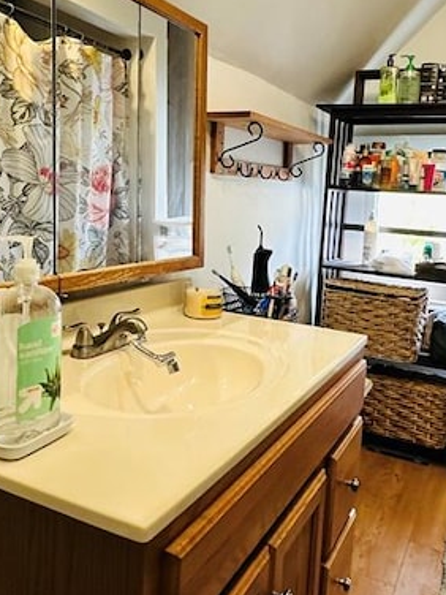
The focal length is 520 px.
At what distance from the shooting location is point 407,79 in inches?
89.7

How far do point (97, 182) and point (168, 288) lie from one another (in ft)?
1.44

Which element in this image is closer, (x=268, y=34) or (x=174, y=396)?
(x=174, y=396)

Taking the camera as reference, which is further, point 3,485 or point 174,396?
point 174,396

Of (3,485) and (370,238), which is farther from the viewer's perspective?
(370,238)

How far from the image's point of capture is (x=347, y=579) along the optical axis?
1.40 meters

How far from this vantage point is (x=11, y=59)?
97 centimetres

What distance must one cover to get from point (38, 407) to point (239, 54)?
1.41 metres

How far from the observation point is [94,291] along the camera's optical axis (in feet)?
4.26

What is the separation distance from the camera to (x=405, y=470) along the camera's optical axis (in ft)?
7.85

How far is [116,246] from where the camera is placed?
1.28m

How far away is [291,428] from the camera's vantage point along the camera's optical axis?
965 mm

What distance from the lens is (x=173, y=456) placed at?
29.1 inches

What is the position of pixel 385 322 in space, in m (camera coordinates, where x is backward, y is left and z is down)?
(-2.32, -0.74, 0.09)

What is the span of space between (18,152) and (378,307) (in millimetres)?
1748

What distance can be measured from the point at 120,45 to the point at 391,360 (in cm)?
176

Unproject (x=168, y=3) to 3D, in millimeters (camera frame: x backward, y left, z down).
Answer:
(-1286, 141, -775)

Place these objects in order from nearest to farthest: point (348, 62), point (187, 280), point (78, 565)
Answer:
point (78, 565) < point (187, 280) < point (348, 62)

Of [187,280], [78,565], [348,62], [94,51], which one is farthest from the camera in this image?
[348,62]

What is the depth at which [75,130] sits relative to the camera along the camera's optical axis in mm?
1118

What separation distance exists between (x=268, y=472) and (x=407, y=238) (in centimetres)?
199

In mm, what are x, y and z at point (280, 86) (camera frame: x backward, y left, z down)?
(-2092, -249, -907)

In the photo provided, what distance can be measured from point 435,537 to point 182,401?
131cm
